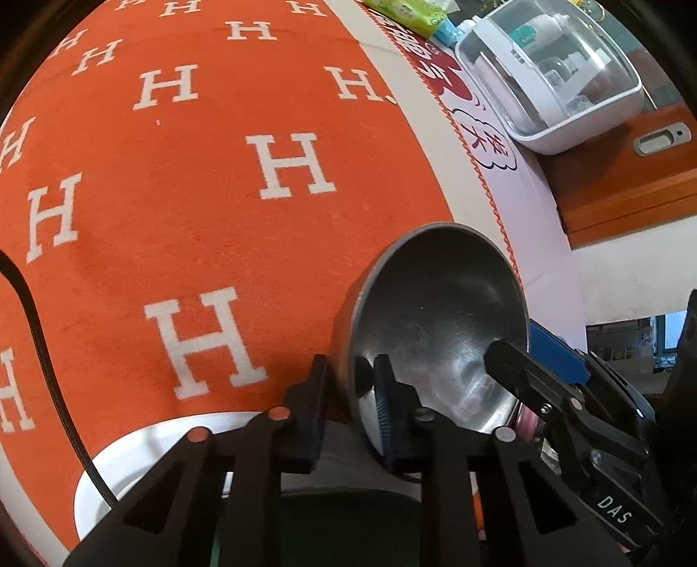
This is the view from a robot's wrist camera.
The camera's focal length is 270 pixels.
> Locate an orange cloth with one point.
(183, 210)
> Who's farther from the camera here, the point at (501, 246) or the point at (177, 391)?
point at (501, 246)
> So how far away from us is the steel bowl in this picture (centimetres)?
13.5
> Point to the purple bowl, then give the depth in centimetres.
purple bowl not visible
